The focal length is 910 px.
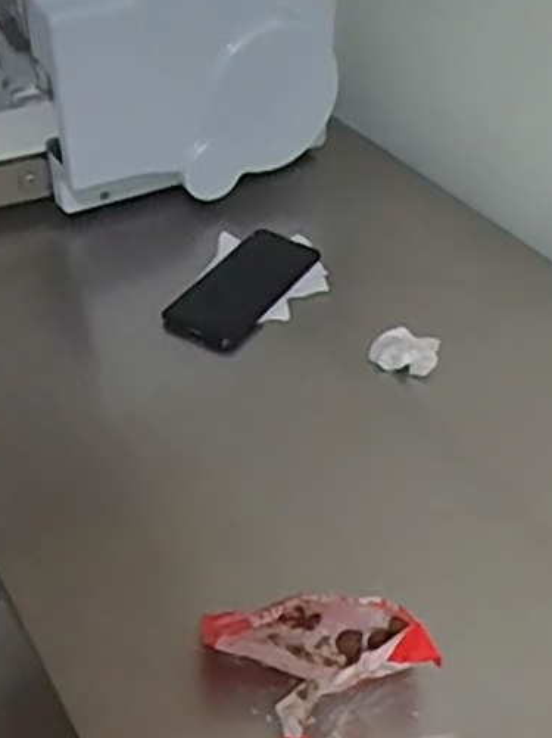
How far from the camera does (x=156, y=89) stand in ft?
2.83

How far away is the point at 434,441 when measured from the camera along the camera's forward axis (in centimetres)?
76.7

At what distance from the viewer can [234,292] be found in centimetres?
85.1

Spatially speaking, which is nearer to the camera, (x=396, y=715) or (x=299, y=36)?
(x=396, y=715)

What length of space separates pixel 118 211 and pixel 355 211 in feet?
0.81

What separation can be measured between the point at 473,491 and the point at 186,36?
0.49m

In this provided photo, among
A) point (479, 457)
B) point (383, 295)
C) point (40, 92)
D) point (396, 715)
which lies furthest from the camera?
point (40, 92)

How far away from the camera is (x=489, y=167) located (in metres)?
1.04

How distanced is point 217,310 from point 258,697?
1.228 ft

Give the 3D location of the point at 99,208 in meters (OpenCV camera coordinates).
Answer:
(-0.183, -0.166, 0.939)

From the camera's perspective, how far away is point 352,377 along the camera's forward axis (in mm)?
784

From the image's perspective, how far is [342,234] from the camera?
3.032 ft

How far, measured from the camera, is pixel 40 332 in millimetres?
1023

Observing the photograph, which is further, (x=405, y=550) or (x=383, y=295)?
(x=383, y=295)

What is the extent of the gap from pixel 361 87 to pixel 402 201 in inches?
6.88

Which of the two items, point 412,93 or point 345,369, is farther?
point 412,93

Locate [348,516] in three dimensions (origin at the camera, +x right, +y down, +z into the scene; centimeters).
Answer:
(5.6, 11.5, 71.0)

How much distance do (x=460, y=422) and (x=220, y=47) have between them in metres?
0.42

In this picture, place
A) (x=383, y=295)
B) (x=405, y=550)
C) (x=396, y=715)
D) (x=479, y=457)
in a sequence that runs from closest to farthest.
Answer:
(x=396, y=715) → (x=405, y=550) → (x=479, y=457) → (x=383, y=295)

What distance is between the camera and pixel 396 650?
1.788 ft

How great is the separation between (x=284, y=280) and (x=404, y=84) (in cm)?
30.8

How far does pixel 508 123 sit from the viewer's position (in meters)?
1.02

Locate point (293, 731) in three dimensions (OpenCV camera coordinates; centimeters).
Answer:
(1.0, 21.4, 53.4)
